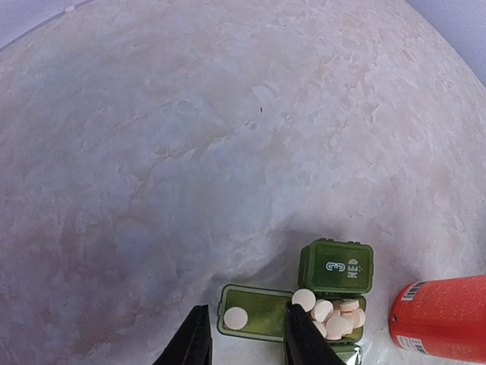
Query: Is the gripper's horizontal pixel coordinate smaller or larger than the orange bottle located at (437, 317)'s, when x is measured from the right edge of the camera image?
Result: Larger.
Query: From the camera's viewpoint, should the orange bottle located at (437, 317) be moved right or left to close the sideways gap to the white pill located at (235, 318)?
Result: Left.
